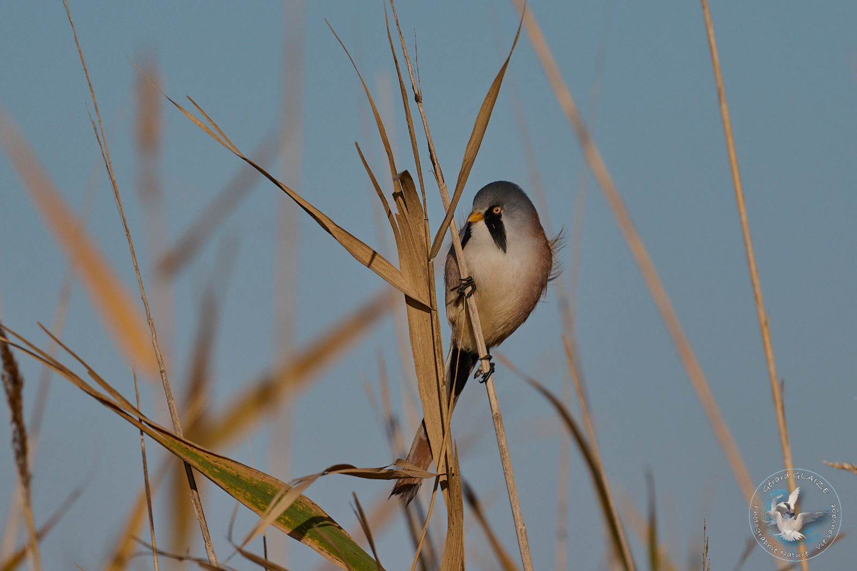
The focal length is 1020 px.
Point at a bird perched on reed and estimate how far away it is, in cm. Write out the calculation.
Pixel: (491, 286)
Opposite edges: (409, 500), (524, 194)
Size in the image = sqrt((524 - 409)^2 + (500 - 194)^2) = 327 px
Physical size ≈ 14.2 cm
Depth = focal length * physical size / size in the image = 1020 * 14.2 / 327 = 44.3 cm
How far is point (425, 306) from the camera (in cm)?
29.5
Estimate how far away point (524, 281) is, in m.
0.446
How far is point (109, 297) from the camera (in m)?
0.344
